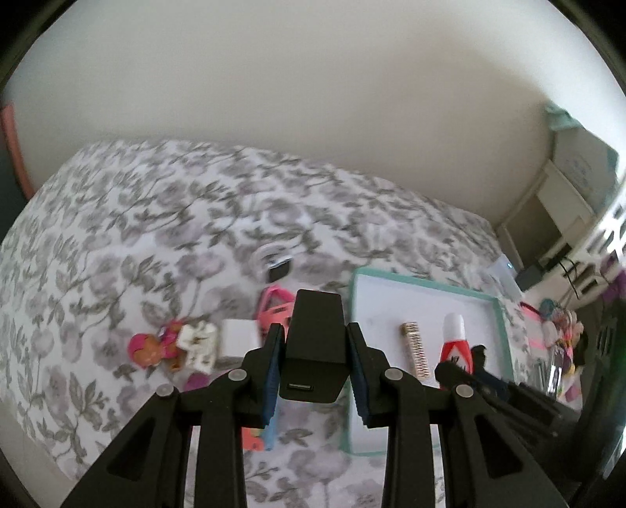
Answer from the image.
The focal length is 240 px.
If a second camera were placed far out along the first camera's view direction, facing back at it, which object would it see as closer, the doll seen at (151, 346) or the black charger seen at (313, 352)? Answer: The doll
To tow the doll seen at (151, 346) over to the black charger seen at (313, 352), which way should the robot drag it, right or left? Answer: Right
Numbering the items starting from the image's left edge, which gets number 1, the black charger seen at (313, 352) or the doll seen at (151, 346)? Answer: The doll
